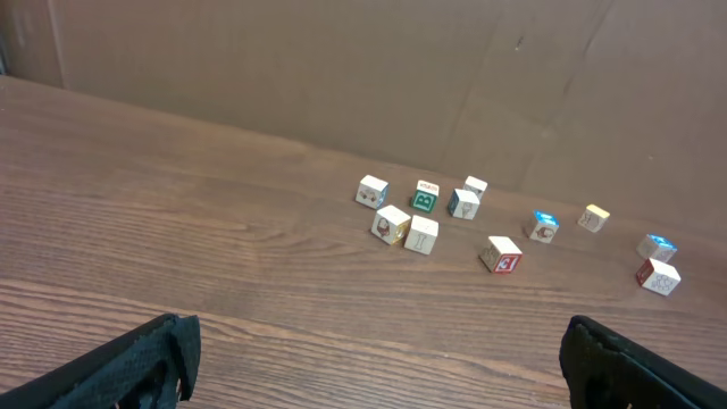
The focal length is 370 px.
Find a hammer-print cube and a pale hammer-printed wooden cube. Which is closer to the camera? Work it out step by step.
Hammer-print cube: at (372, 192), depth ≈ 46.6 cm
Pale hammer-printed wooden cube: at (425, 227), depth ≈ 41.2 cm
Comparison: 41.2 < 46.6
Answer: pale hammer-printed wooden cube
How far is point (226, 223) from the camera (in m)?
0.384
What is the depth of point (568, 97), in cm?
56.8
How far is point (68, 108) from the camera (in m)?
0.519
